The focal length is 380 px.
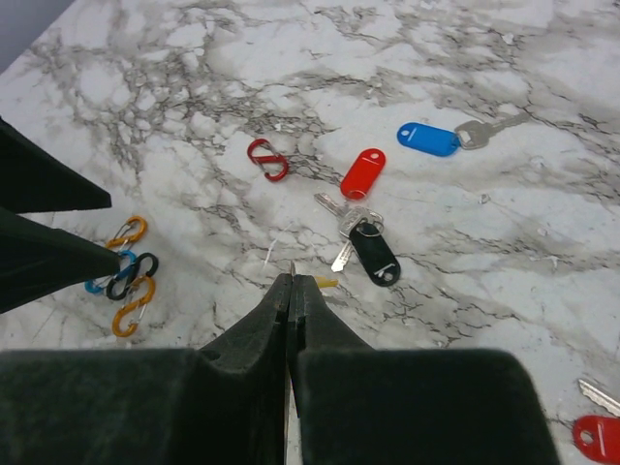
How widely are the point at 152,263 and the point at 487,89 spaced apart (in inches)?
12.02

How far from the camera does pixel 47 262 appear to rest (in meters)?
0.209

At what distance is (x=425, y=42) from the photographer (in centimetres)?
33.5

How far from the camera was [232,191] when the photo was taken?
0.330m

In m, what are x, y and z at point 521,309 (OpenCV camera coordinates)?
(0.127, 0.045, 0.229)

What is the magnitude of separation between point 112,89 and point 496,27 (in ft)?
1.339

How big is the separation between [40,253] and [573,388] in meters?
0.299

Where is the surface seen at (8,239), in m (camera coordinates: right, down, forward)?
(-0.153, 0.003, 0.190)

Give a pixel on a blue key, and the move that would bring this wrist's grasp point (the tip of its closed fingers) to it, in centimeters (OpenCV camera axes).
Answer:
(428, 139), offset (9.6, -9.1, 14.2)

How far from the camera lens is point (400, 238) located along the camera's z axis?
269 mm

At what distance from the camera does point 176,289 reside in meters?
0.306

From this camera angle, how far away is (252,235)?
12.01 inches

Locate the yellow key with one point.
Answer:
(325,283)

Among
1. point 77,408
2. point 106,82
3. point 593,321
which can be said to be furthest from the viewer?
point 106,82

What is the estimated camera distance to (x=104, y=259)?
0.228 metres

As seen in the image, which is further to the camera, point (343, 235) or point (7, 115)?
point (7, 115)

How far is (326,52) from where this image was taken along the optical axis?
365 mm

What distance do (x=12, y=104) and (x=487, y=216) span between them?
1.926 feet

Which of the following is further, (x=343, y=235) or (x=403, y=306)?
(x=343, y=235)

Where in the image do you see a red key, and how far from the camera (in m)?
(362, 172), 0.294 m
